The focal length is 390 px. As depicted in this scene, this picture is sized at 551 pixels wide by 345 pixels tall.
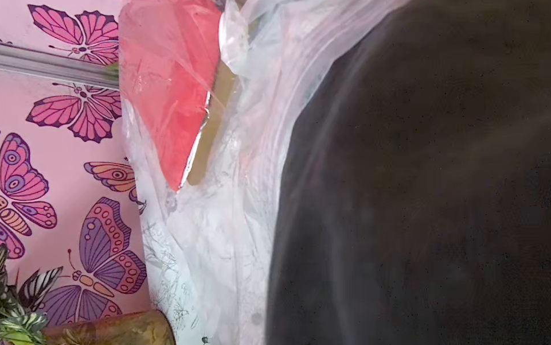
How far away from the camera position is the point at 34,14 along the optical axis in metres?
0.762

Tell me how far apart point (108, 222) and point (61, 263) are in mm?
105

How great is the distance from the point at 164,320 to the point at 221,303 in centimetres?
18.5

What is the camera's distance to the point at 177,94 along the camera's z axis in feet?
1.778

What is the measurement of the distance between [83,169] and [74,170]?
0.016m

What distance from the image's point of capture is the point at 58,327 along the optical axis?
62.1 centimetres

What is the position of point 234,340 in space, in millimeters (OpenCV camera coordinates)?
(-50, 211, 526)

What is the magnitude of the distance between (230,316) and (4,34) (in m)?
0.630

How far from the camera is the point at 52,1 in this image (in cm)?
74.2

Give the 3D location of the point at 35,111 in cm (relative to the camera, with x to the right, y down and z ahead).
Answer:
(-43.9, -10.4, 83.6)

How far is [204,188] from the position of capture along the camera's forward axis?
0.594 m

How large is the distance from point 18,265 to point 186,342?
1.048 feet

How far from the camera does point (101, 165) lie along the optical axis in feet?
2.845

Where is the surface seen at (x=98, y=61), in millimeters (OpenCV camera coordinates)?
(-353, -211, 896)

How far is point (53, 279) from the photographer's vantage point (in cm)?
61.0

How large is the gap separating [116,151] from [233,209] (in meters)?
0.464

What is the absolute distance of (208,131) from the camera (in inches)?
21.59

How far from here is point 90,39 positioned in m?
0.835
